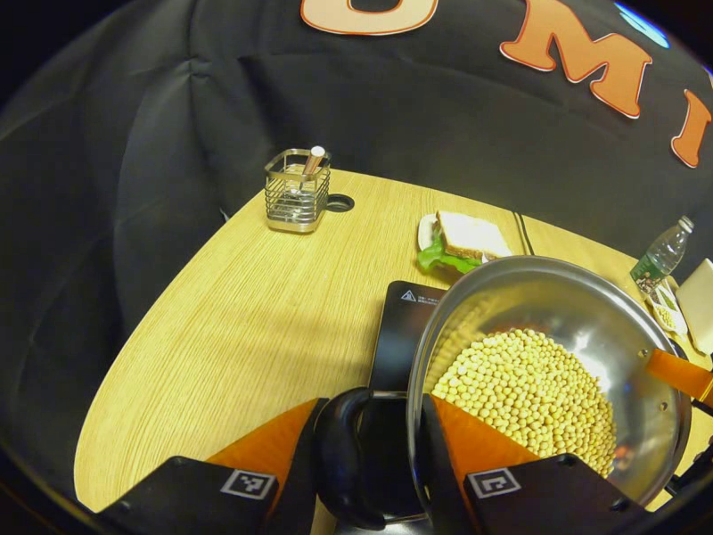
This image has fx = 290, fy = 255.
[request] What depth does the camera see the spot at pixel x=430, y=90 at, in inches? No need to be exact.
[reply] 17 inches.
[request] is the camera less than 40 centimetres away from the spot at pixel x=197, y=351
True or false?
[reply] True.
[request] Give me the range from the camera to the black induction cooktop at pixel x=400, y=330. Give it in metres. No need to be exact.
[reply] 0.23 metres.
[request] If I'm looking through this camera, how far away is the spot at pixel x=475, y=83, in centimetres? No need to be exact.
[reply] 40 centimetres.
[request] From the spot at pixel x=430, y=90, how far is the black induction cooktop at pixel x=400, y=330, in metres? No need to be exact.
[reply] 0.51 metres.
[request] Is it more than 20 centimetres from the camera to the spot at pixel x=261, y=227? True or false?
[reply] True.
